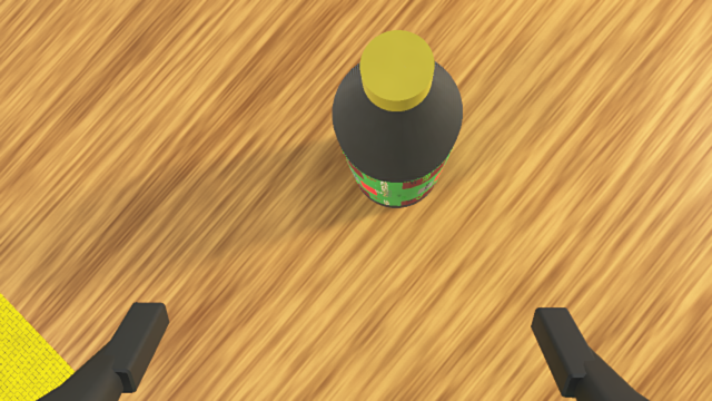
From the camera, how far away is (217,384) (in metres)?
0.36

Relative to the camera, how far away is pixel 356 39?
0.39 metres

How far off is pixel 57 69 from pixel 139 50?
0.08 meters

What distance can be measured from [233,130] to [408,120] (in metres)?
0.22

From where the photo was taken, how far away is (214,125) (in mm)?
389

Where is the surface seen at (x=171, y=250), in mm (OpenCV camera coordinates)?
(-150, 40, 377)

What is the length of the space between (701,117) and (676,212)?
3.04 inches

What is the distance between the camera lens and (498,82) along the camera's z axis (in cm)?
37.4

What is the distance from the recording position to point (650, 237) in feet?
1.14

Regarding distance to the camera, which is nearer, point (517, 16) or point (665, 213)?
point (665, 213)

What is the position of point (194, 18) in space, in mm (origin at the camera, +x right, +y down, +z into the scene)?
(-142, -159, 405)

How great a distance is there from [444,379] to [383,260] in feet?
0.33

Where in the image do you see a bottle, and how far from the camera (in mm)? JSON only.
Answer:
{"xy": [397, 130], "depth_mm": 212}

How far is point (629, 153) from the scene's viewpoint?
357mm

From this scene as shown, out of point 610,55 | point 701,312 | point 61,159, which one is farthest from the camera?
point 61,159

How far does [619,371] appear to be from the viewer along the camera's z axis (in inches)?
13.21

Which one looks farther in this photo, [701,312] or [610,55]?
[610,55]

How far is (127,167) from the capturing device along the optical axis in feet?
1.28
